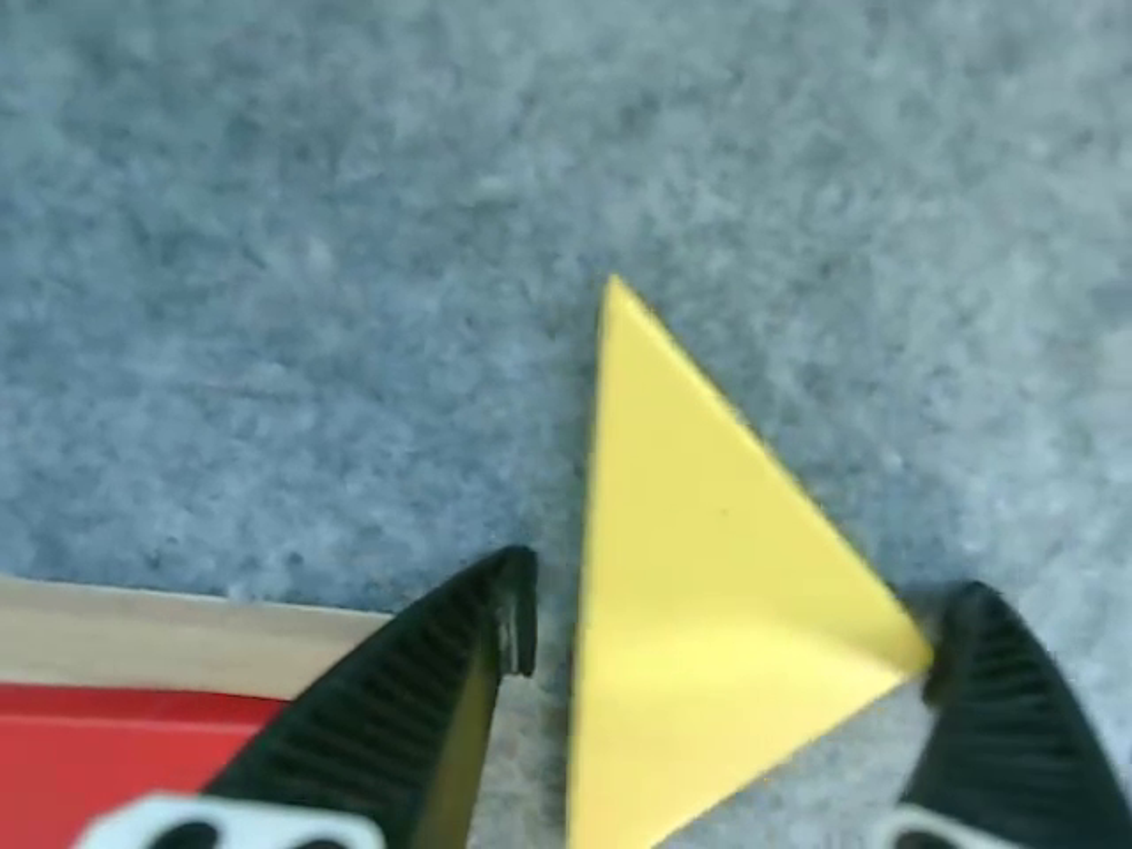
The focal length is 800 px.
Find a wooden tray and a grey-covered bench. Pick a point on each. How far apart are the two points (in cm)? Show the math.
Wooden tray: at (160, 621), depth: about 11.4 cm
Grey-covered bench: at (264, 213), depth: about 10.2 cm
Gap across the image: about 5.8 cm
Depth gap = 11.4 - 10.2 = 1.2 cm
Total distance = sqrt(gap across the image^2 + depth gap^2) = sqrt(5.8^2 + 1.2^2) = 5.9 cm
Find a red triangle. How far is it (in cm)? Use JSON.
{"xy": [87, 752], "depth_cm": 11.9}
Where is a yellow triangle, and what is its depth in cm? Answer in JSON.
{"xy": [701, 531], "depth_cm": 10.6}
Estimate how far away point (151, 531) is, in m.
0.118
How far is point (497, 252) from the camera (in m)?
0.103
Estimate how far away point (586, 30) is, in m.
0.094
